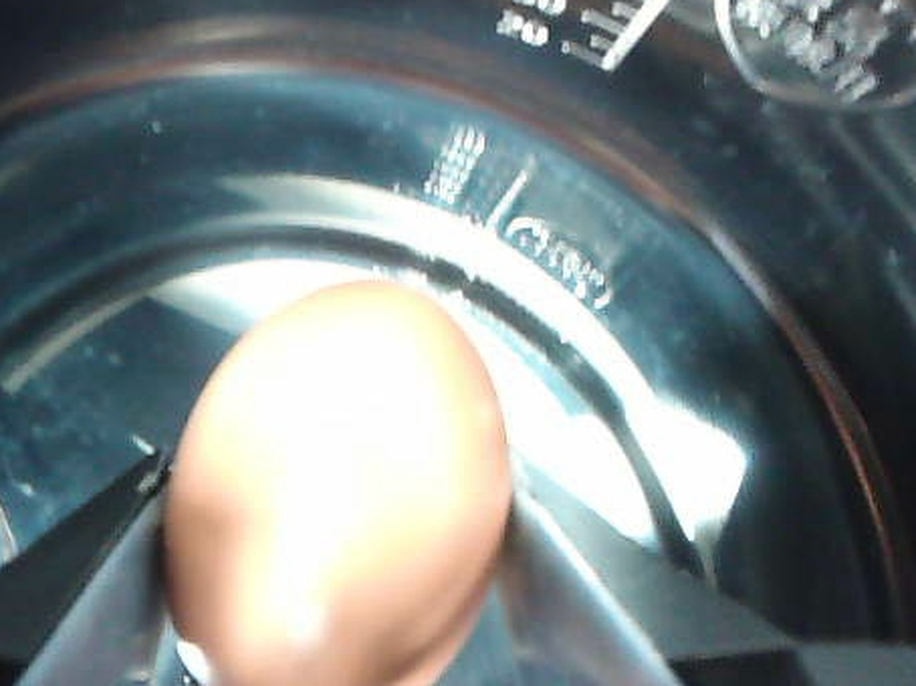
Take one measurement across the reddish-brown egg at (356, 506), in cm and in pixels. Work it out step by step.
Physical size ≈ 4.2 cm
Edges: (166, 506), (511, 506)
Apparent size = 511 - 166 = 345 px
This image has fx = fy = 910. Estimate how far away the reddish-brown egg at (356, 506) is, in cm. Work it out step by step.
Depth = focal length · physical size / apparent size = 910 · 4.2 / 345 = 11.1 cm
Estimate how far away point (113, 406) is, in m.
0.168
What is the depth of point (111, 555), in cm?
9.9
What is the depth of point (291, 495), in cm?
10.1
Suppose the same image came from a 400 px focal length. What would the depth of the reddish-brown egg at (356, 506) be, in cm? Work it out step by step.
Depth = focal length · physical size / apparent size = 400 · 4.2 / 345 = 4.9 cm
